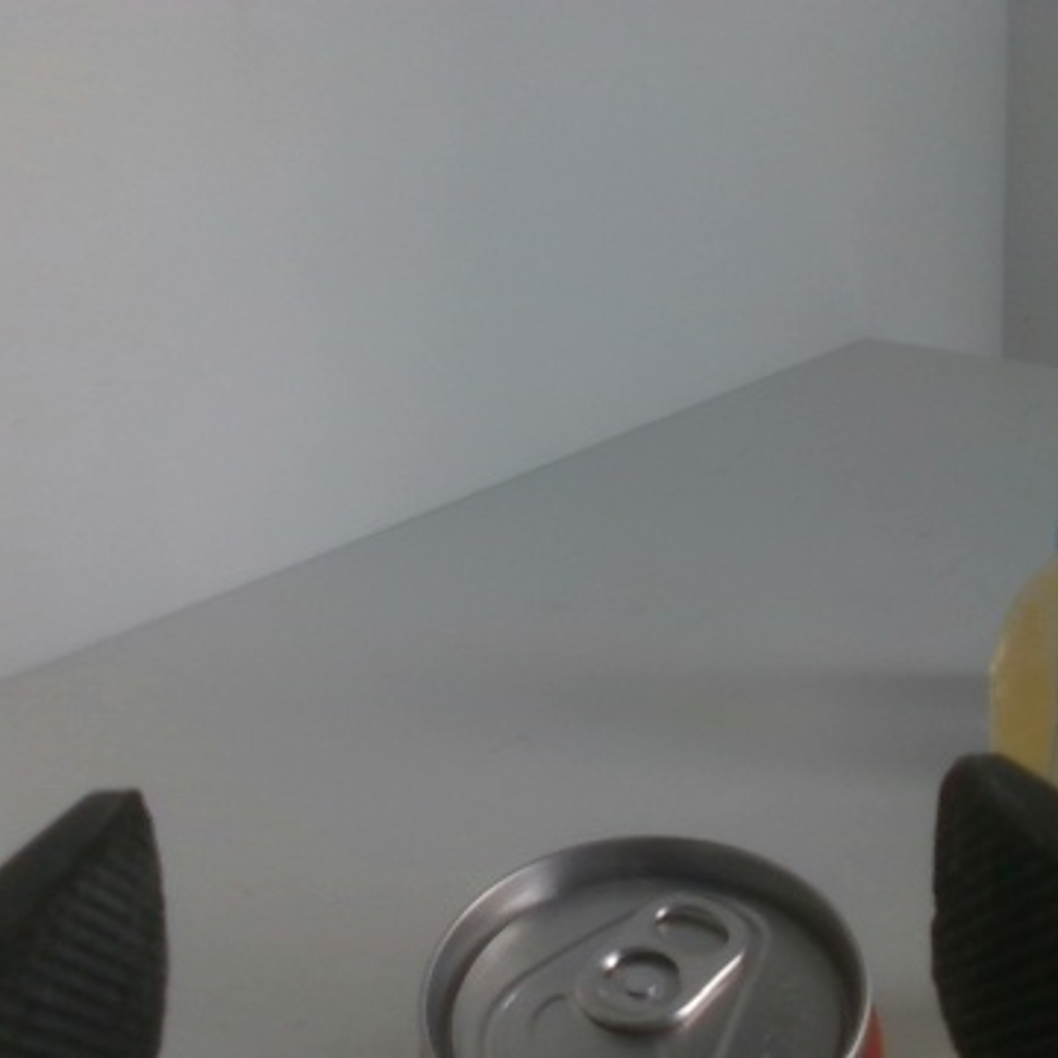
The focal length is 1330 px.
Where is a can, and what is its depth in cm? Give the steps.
Pixel: (650, 944)
Edge pixels: (439, 947), (856, 947)
Apparent span = 856 − 439 = 417 px
Physical span ≈ 5.5 cm
Distance = focal length × physical span ÷ apparent span = 1330 × 5.5 ÷ 417 = 17.5 cm
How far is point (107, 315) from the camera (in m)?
0.58
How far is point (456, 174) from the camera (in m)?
0.67
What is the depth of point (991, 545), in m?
0.60
